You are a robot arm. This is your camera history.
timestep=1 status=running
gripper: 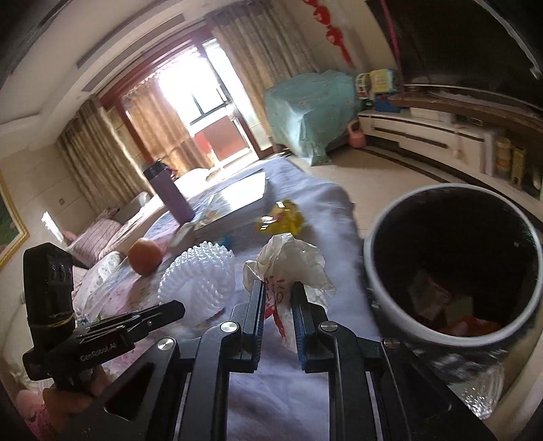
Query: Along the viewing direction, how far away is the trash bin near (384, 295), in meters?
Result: 0.14
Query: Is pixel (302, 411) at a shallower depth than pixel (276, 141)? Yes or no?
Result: Yes.
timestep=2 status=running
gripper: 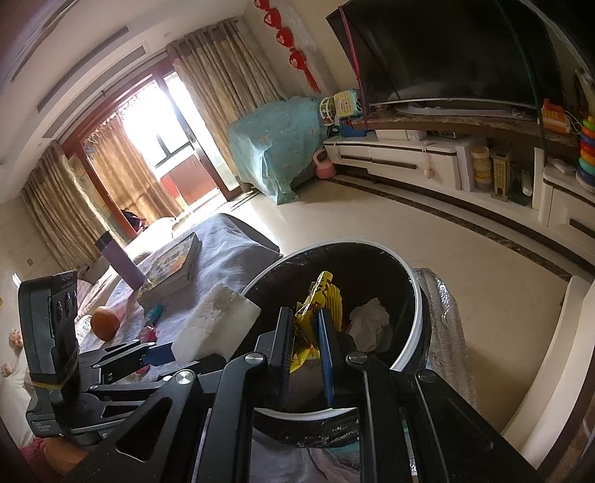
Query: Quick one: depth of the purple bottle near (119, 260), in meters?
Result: 0.50
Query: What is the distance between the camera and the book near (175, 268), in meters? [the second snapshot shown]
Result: 0.43
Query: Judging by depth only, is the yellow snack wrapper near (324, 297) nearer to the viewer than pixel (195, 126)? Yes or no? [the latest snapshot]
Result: Yes.
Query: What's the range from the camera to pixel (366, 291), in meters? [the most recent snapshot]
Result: 0.28
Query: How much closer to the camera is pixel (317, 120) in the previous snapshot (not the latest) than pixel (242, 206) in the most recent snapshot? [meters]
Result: 0.75
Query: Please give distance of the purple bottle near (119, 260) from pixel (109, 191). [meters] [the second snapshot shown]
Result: 3.54
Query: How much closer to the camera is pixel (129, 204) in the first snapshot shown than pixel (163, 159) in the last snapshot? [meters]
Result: 0.82
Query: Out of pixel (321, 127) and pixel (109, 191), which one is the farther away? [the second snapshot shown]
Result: pixel (109, 191)
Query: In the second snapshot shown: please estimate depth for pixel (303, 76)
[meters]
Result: 1.56
